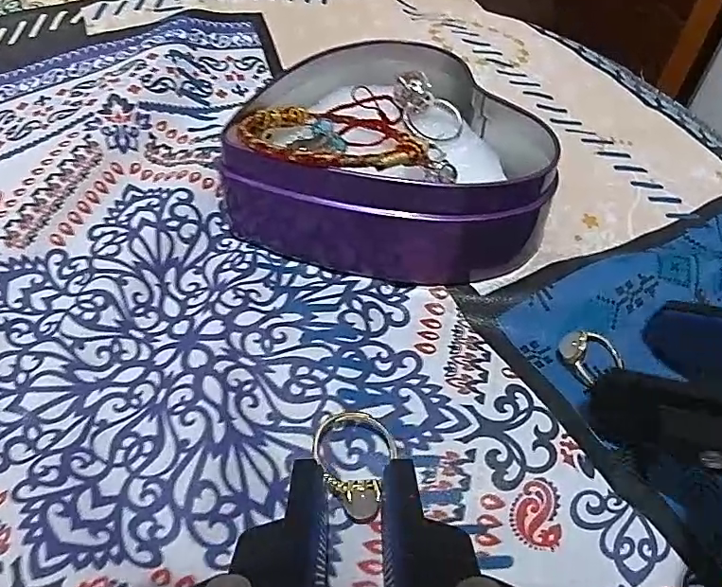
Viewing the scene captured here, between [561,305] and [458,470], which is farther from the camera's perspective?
[561,305]

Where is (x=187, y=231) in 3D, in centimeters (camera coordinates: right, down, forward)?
(-5.4, -2.0, 17.6)

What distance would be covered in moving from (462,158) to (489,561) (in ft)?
0.403

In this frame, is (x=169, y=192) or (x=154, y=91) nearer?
(x=169, y=192)

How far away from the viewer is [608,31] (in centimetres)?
175.0

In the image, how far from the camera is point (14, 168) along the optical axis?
179mm

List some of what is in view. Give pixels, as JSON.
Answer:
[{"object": "gold ring", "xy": [352, 448]}]

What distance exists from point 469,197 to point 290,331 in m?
0.059

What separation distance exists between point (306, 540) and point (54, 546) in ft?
0.171

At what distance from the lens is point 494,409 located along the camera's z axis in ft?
0.475

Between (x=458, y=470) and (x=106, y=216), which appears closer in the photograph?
(x=458, y=470)

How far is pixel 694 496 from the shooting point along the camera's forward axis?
4.90 inches

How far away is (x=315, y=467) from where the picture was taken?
0.114 m

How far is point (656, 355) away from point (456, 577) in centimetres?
10.8

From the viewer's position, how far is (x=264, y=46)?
25.4 cm

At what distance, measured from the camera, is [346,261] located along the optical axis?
0.557 ft

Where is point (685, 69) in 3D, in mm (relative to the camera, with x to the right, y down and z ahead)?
(677, -480, 1021)

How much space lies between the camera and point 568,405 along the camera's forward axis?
147 mm
